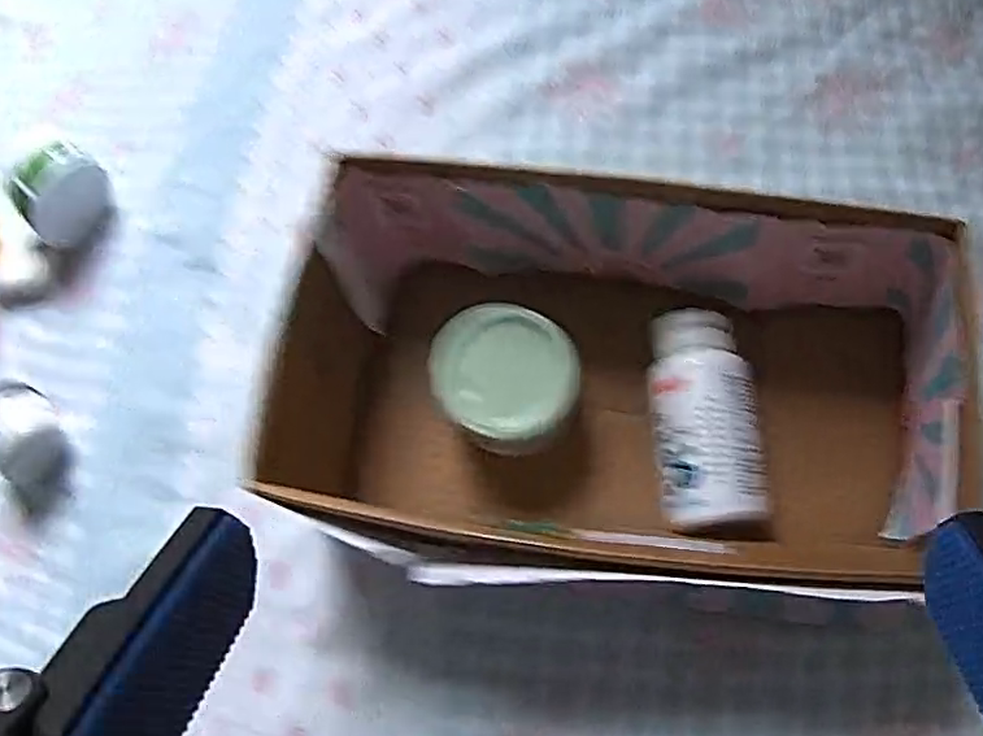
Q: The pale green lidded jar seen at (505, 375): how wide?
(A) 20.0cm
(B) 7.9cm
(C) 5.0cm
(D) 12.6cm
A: (B) 7.9cm
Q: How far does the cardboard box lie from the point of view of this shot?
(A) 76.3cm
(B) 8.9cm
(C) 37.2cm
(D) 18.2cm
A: (C) 37.2cm
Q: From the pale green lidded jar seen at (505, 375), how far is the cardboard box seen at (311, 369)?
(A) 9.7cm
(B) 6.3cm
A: (A) 9.7cm
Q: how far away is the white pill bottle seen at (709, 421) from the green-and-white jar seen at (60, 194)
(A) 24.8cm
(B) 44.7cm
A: (B) 44.7cm
